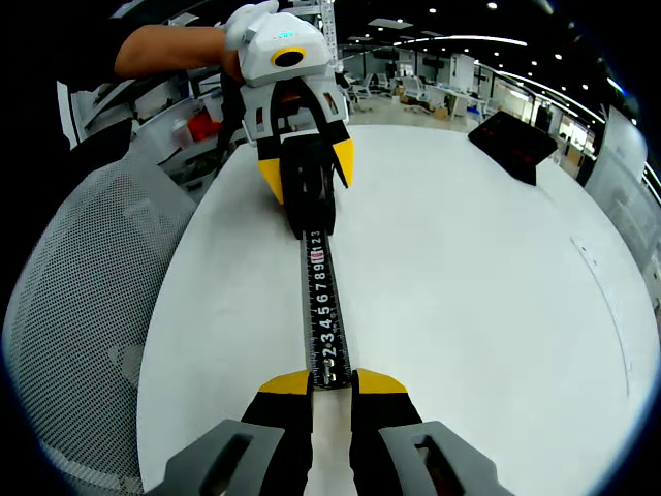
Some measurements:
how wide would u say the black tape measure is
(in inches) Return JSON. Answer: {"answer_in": 0.9}
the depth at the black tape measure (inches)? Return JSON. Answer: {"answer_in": 5.2}
